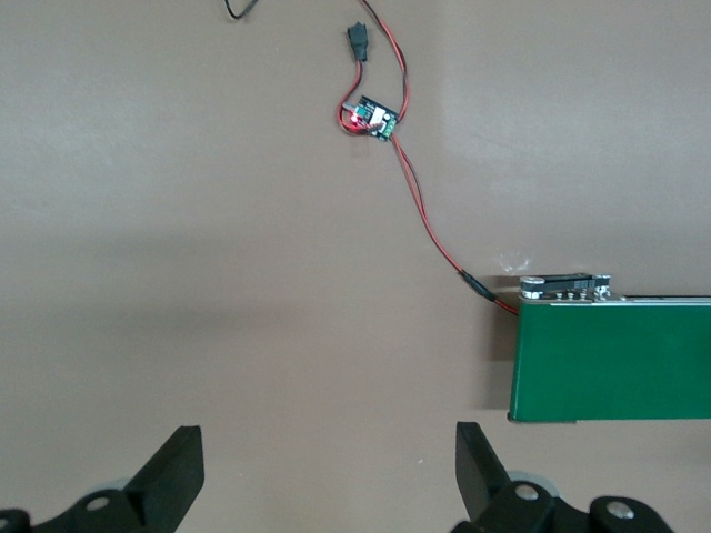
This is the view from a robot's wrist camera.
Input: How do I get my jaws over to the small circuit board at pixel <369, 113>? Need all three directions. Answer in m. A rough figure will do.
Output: Getting the fingertips onto the small circuit board at pixel <369, 113> requires moving 0.02 m to the right, 0.22 m up and 0.36 m forward.
